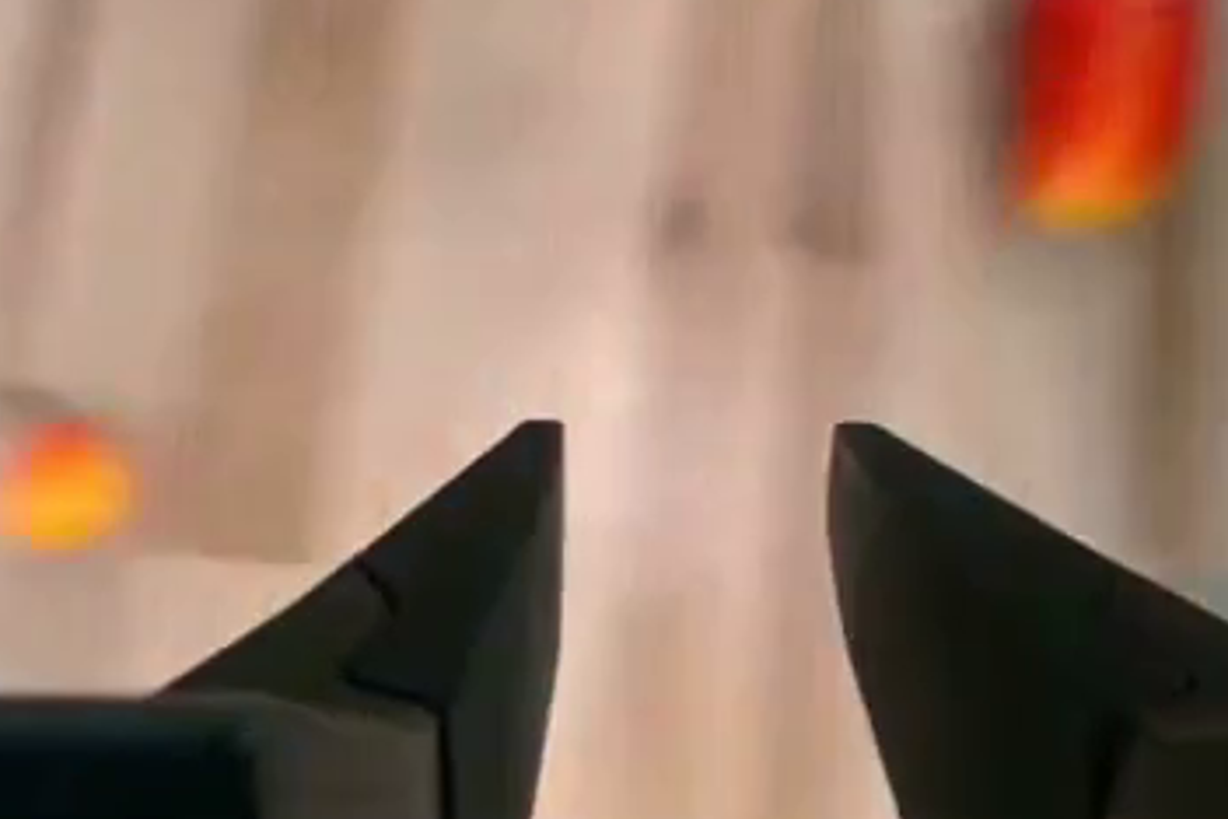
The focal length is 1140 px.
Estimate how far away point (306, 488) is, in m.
0.324
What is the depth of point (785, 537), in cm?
35.6
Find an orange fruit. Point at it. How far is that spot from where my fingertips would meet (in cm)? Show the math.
Where the fingertips would meet: at (705, 473), depth ≈ 10.9 cm
Orange fruit: at (57, 484), depth ≈ 30.2 cm
Ahead = object depth − fingertip depth = 30.2 − 10.9 = 19.3 cm
Right of the fingertips ≈ -15.4 cm
Down from the fingertips ≈ 3.6 cm
Straight-line distance = √(ahead² + right² + down²) = √(19.3² + (-15.4)² + 3.6²) = 25.0 cm
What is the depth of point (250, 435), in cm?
32.3
